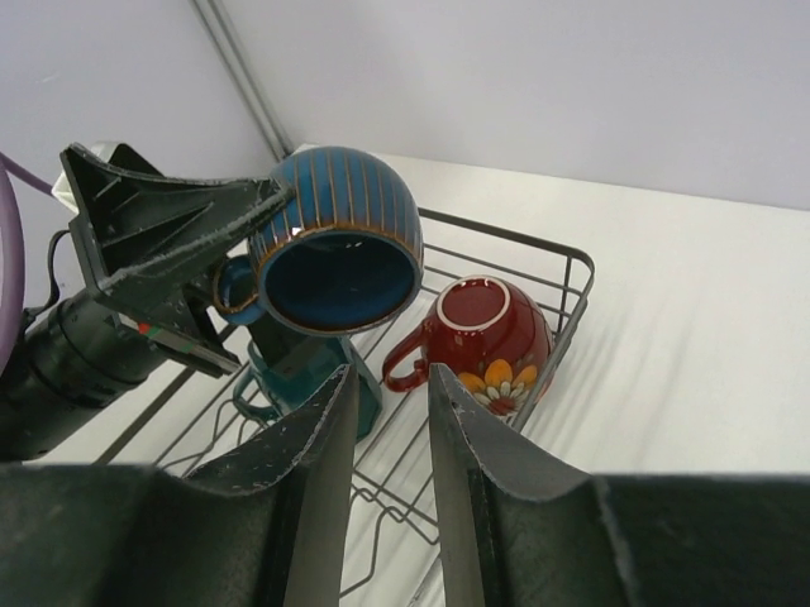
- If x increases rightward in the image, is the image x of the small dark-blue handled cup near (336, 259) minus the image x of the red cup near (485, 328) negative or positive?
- Negative
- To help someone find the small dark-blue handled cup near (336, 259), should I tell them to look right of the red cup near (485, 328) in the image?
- No
